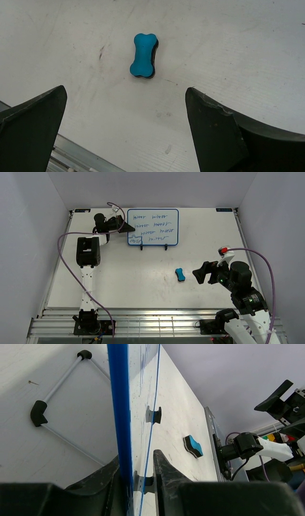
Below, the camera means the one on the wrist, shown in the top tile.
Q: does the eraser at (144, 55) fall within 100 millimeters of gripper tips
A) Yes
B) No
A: B
